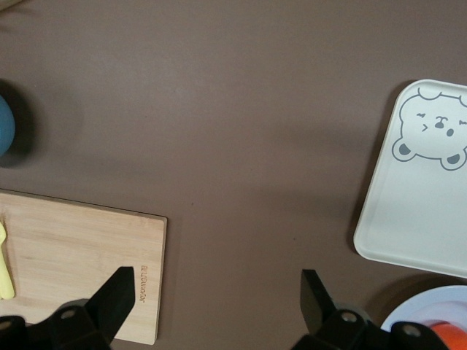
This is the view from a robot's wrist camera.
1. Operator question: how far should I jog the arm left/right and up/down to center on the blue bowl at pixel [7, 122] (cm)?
30.6 centimetres to the left and 12.0 centimetres up
